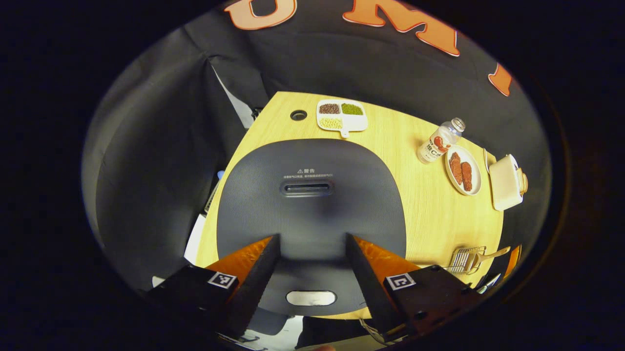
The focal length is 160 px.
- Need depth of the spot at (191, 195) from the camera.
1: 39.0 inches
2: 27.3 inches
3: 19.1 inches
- 2
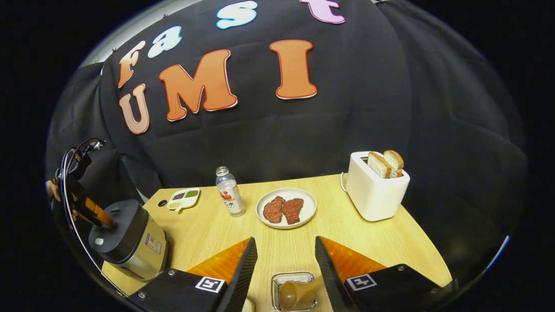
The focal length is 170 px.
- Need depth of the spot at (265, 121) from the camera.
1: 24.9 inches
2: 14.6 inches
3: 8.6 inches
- 1
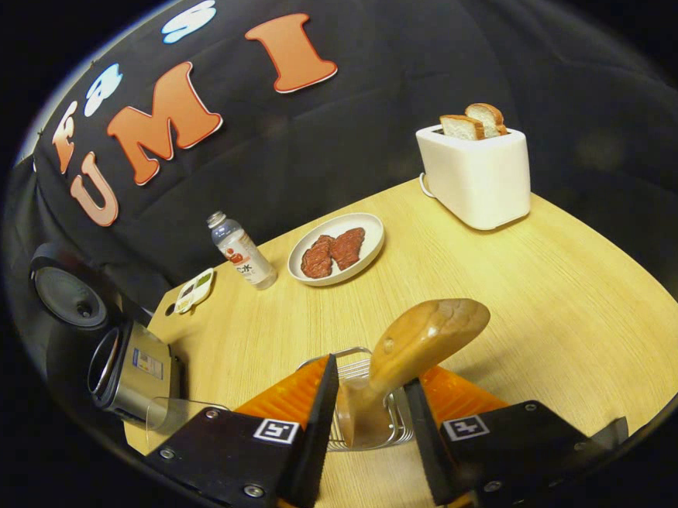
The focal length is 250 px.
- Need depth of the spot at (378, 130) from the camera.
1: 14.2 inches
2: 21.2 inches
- 2
